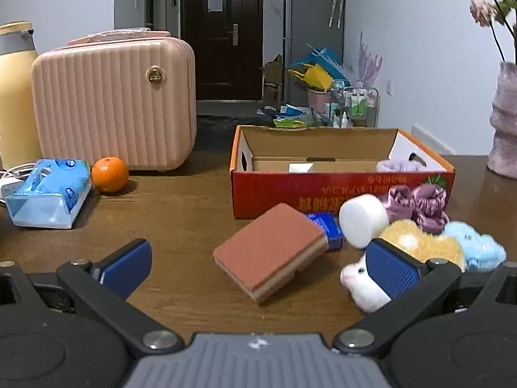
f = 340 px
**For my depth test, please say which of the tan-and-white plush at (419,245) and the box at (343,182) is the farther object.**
The box.

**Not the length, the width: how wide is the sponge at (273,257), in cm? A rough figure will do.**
Approximately 10 centimetres.

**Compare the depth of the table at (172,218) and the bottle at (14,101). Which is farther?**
The bottle.

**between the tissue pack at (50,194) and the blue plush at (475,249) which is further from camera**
The tissue pack.

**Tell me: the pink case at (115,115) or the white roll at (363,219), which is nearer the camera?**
The white roll.

